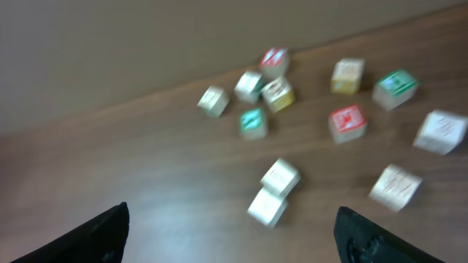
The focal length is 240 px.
Relative to the camera, the pale wooden football-marked cube at column 397, row 185 sits at a depth of 23.5 centimetres.
Centering the tool tip on the pale wooden football-marked cube at column 397, row 185 calls for a sideways translation of 16.5 centimetres right.
